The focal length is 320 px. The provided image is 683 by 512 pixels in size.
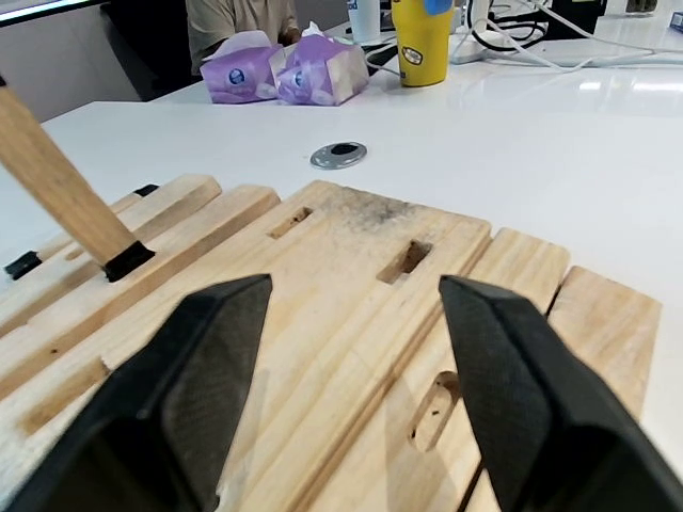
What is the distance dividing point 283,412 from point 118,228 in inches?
6.28

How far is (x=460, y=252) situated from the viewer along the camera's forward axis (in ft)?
0.537

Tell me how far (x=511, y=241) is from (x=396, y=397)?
0.106 metres

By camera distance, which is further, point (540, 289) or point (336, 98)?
point (336, 98)

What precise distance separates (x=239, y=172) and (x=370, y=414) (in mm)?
307

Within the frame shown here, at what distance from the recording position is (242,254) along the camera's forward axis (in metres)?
0.194

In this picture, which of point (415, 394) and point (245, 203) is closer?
point (415, 394)

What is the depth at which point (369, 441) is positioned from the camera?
0.347 ft

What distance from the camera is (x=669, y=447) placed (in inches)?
4.44

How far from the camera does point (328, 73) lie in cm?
44.4

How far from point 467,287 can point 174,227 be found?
0.733 feet

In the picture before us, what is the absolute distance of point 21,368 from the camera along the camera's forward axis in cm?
15.8

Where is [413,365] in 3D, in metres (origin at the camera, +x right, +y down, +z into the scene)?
(0.026, 0.035, 0.123)

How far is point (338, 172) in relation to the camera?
31.1cm

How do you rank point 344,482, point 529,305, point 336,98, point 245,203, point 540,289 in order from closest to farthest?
point 529,305, point 344,482, point 540,289, point 245,203, point 336,98

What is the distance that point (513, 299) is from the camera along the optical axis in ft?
0.241

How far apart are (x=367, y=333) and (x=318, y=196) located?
0.413ft

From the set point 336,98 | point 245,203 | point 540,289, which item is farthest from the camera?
point 336,98

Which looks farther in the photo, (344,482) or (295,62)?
(295,62)

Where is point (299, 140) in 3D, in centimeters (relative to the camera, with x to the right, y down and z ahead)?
(-5.5, -15.9, 38.9)

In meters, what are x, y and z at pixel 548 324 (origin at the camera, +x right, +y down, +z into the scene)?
(0.041, 0.011, 0.066)

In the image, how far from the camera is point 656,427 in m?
0.118

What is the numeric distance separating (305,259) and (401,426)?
0.333 ft
